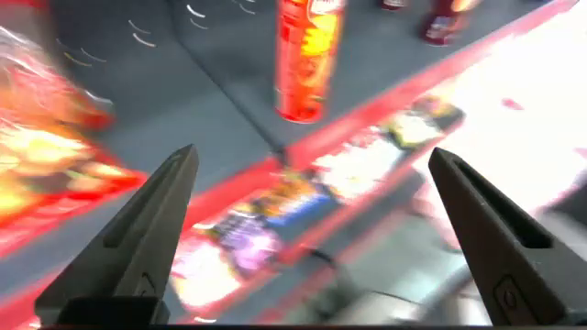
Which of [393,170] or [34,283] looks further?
[393,170]

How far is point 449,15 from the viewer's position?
506 mm

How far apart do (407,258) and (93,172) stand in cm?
121.9

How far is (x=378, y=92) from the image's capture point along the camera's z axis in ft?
1.476

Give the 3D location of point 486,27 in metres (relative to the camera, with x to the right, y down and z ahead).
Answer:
(0.380, -0.286, 0.591)

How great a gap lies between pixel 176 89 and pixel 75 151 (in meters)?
0.189

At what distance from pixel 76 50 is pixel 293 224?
0.551 m

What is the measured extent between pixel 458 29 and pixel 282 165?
0.413 metres

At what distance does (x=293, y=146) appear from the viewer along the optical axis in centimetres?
39.1

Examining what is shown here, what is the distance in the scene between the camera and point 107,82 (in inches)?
17.53

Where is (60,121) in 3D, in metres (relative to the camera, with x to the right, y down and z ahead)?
(-0.229, -0.049, 0.291)

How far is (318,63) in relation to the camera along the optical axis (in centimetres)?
34.4

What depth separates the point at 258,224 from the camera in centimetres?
74.7

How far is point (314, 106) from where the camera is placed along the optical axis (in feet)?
1.290

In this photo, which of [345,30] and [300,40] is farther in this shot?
[345,30]

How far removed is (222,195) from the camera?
13.64 inches

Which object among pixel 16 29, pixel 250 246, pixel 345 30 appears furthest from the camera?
pixel 250 246

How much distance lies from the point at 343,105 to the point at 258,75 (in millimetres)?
146

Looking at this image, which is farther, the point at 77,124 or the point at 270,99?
the point at 270,99

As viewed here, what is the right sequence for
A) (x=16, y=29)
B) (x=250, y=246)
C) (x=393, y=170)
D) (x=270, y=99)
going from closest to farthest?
(x=16, y=29)
(x=270, y=99)
(x=250, y=246)
(x=393, y=170)

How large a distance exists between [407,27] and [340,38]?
0.146 m

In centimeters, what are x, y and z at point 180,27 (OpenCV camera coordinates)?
(-19.0, -23.8, 49.2)

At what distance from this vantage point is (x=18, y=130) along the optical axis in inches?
10.81
